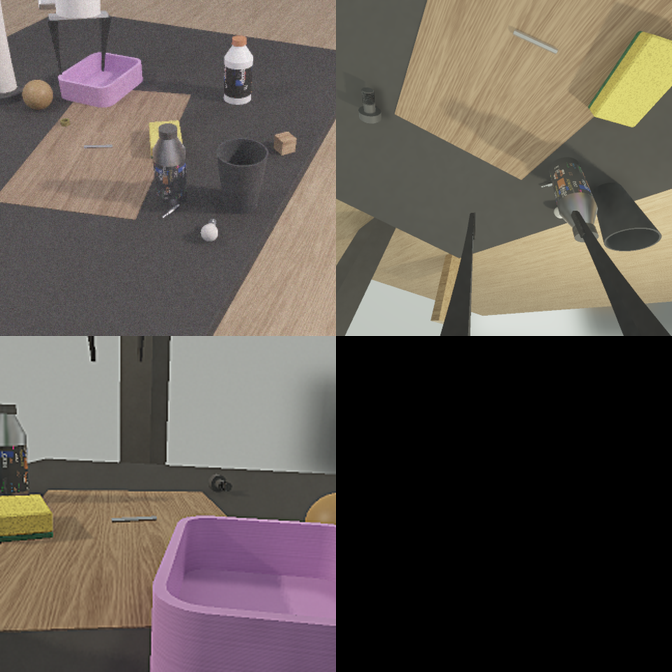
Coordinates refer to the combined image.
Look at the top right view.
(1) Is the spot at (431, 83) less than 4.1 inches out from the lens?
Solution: No
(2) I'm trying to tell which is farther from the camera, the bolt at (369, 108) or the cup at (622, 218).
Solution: The cup, I'd say.
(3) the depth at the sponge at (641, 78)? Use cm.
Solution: Close to 23.5 centimeters.
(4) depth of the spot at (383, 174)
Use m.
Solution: Its depth is about 0.387 meters.
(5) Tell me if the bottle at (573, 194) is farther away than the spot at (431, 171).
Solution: No
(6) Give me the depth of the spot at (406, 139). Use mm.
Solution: Somewhere near 324 millimeters.
